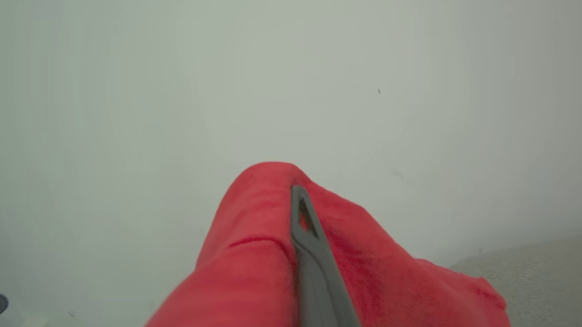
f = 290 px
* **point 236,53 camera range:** 51.1 cm.
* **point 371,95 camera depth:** 49.7 cm.
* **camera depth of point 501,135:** 48.2 cm.
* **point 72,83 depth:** 56.8 cm.
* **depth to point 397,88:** 48.8 cm.
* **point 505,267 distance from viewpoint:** 36.3 cm.
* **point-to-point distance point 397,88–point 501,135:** 19.8 cm.
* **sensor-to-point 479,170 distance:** 50.2 cm.
